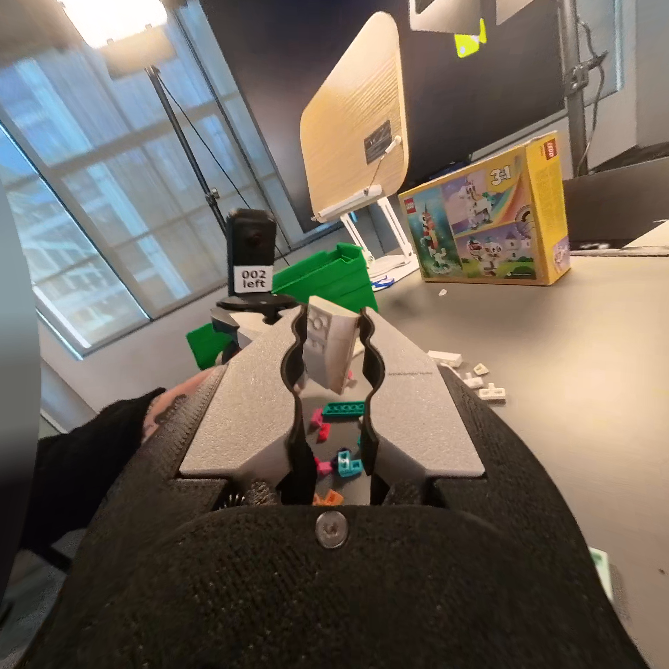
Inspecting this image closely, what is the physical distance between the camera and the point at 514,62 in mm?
1482

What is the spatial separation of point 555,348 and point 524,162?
0.575ft

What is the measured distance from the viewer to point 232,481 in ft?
0.205

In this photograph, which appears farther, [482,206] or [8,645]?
[8,645]

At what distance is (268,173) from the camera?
2.674 metres

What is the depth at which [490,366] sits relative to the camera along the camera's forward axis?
0.236 meters

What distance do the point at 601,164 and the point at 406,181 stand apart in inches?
148.10

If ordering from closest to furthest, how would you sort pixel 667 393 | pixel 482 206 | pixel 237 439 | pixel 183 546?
1. pixel 183 546
2. pixel 237 439
3. pixel 667 393
4. pixel 482 206

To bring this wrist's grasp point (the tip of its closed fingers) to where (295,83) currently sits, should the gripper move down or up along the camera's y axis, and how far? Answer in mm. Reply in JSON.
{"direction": "up", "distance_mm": 1128}

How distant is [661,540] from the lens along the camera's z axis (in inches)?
4.40

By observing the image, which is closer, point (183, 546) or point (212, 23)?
point (183, 546)

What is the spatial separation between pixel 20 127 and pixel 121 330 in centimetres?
167.4

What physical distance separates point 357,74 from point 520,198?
373 mm

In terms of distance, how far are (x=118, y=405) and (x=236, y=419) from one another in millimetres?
344

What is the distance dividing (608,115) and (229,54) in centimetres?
458.2

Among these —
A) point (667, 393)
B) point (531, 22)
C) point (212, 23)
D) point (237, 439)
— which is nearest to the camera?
point (237, 439)

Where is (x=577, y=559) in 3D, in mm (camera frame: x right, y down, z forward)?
(43, 40, 49)

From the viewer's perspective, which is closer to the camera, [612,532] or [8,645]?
[612,532]

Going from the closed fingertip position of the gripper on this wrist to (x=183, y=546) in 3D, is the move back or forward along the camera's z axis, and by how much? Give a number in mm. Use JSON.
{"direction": "back", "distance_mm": 105}

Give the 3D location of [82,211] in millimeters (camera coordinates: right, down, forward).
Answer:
(-2142, -1043, 2385)

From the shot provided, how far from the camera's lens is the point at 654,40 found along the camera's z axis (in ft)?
10.095

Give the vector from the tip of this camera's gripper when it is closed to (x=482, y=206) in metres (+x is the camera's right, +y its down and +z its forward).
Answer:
(0.167, -0.131, 0.162)

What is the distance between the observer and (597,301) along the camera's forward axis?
9.83 inches

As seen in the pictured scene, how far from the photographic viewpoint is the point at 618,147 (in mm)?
3542

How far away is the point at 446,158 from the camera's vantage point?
1545 millimetres

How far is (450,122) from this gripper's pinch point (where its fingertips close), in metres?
1.845

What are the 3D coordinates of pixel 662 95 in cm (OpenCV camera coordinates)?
(377.6, -274.8, 323.4)
